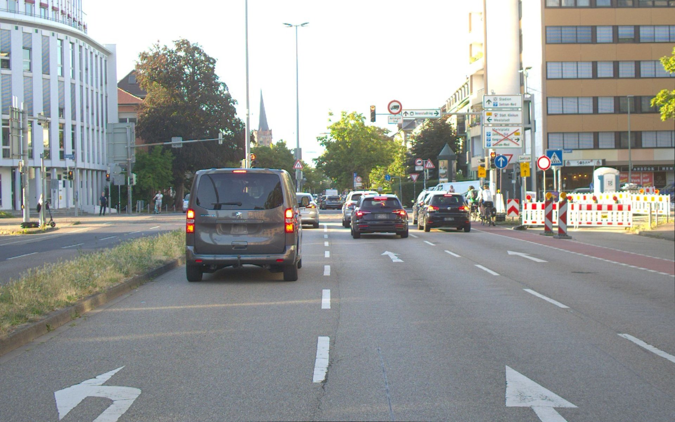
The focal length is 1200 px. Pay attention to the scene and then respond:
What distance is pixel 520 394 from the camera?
9.27m

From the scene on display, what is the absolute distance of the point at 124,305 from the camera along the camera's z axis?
16.2 meters

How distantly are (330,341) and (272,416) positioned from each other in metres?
4.10

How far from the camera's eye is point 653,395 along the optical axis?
905 centimetres

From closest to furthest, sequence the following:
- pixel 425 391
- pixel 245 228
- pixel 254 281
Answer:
pixel 425 391
pixel 245 228
pixel 254 281

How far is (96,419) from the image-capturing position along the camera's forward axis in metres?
8.22

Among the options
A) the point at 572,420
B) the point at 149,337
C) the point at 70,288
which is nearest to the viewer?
the point at 572,420

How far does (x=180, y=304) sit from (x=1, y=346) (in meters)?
5.52

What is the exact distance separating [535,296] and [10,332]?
850 centimetres

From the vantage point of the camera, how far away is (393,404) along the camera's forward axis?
349 inches

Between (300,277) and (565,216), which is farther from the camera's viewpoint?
(565,216)

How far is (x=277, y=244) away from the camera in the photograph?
19.2m

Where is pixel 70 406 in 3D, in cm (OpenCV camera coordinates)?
(-190, 143, 865)

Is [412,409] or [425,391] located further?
[425,391]

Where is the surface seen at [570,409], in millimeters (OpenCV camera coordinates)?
(1674, 1434, 8561)

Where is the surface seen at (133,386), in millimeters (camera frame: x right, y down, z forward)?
(-1610, 1422, 9599)

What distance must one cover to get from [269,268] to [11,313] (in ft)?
22.7

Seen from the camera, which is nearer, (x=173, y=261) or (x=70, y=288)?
(x=70, y=288)

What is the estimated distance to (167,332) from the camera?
13143mm

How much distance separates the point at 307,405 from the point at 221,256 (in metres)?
10.5

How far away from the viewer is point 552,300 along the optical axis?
55.8 ft

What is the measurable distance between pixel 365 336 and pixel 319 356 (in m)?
1.67

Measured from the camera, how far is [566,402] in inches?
349
